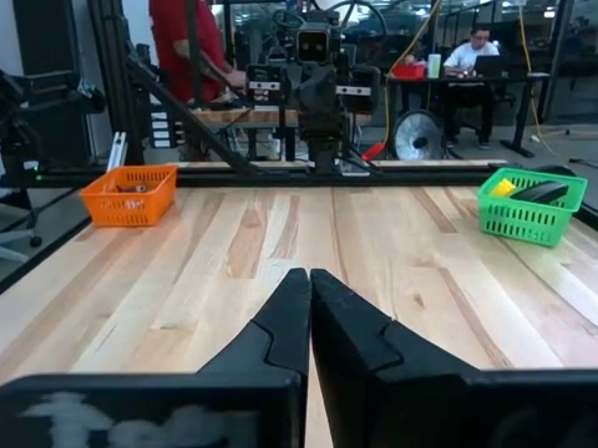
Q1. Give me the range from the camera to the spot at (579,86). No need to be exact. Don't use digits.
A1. Four thousand six hundred eight millimetres

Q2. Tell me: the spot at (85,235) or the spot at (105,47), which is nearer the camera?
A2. The spot at (85,235)

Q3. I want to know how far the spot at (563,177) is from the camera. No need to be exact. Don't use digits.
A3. Five hundred ninety-eight millimetres

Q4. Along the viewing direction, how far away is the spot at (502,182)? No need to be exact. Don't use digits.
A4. Six hundred twenty-three millimetres

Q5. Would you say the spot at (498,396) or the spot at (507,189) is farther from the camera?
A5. The spot at (507,189)

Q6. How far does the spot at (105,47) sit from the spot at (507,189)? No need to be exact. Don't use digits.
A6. Seven hundred five millimetres

